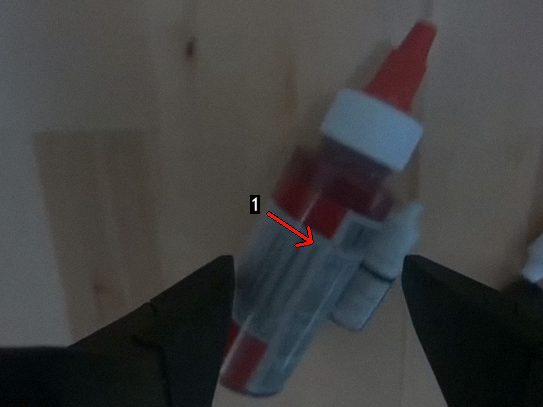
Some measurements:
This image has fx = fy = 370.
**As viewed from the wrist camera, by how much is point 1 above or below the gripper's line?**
Up 0.9 cm

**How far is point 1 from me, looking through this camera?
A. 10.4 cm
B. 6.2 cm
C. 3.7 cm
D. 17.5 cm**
A

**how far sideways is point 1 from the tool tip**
Left 0.3 cm

